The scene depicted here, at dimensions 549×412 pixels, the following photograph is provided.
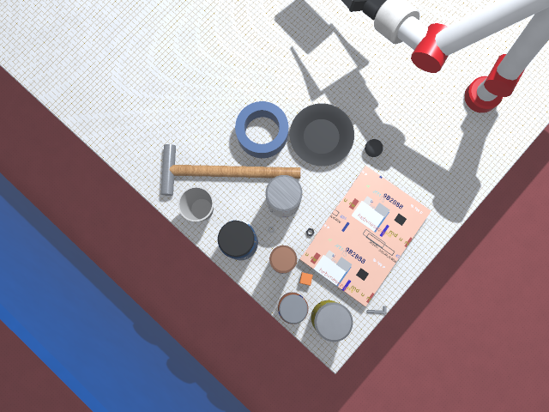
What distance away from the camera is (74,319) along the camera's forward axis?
1153 millimetres

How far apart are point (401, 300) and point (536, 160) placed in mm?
704

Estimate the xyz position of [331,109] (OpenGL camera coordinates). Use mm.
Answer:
(128, 215, -1098)

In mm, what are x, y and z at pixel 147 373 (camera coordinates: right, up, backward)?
(-315, -415, -1218)

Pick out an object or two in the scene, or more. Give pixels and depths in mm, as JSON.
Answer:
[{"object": "can", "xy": [283, 196], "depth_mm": 976}, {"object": "hammer", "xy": [214, 171], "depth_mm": 1071}]

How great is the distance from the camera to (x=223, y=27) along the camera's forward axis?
45.13 inches

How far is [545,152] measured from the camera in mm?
1767

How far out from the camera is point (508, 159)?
3.593 ft

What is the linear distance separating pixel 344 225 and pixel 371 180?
114 millimetres

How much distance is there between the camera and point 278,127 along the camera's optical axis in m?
1.108

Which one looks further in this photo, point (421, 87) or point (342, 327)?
point (421, 87)

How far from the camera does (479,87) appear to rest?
3.500ft

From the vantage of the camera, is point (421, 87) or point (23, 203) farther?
point (23, 203)

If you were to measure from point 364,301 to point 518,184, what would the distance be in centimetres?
103.1

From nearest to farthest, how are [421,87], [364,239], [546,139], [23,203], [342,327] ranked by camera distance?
1. [342,327]
2. [364,239]
3. [421,87]
4. [23,203]
5. [546,139]

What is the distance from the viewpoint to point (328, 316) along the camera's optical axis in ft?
3.089

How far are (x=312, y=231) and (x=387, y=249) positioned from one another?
162 mm

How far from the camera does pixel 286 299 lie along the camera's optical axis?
0.954m
